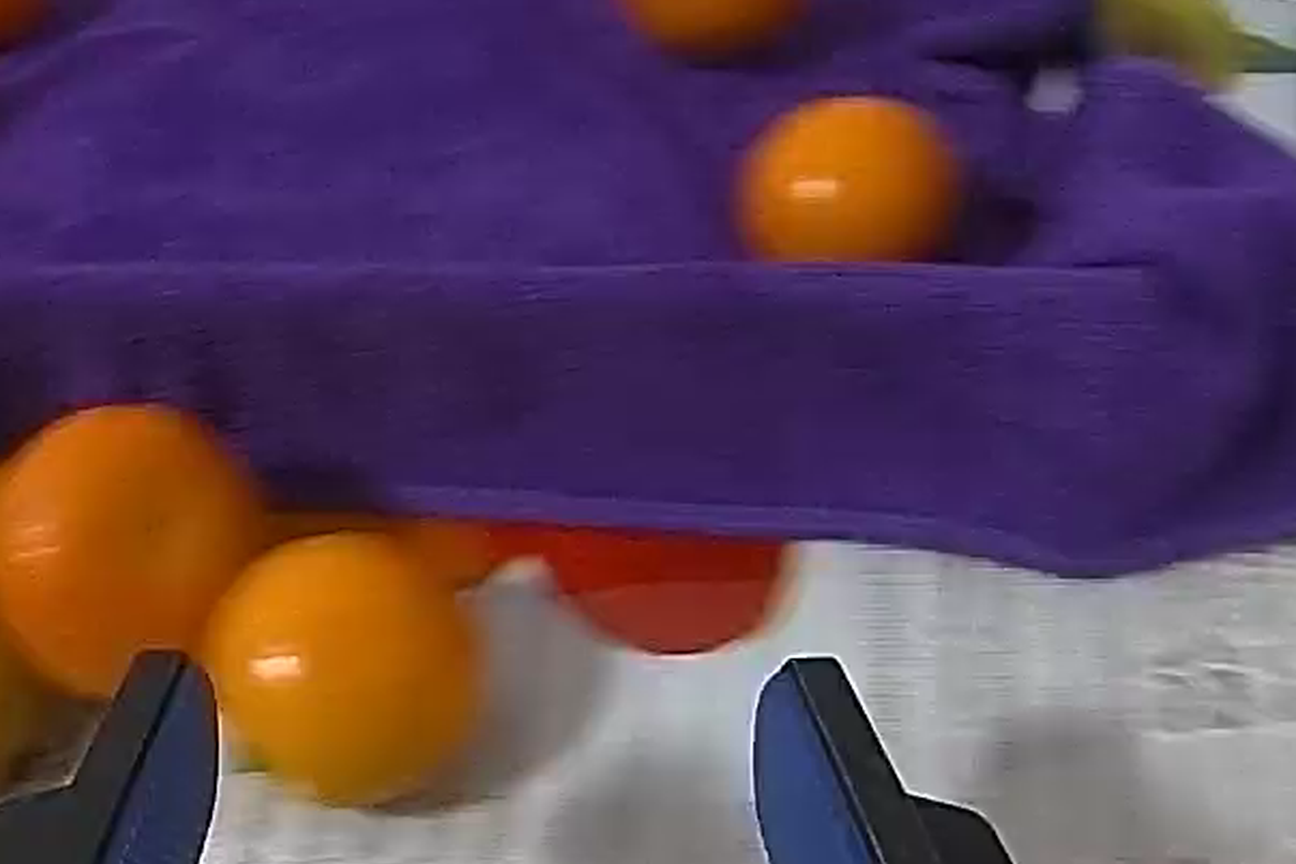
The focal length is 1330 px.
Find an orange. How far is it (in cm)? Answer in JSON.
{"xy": [114, 530], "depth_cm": 16.8}
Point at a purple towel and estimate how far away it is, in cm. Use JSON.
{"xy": [329, 161], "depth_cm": 25.7}
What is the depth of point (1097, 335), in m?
0.15
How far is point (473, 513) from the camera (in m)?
0.19
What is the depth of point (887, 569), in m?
0.17
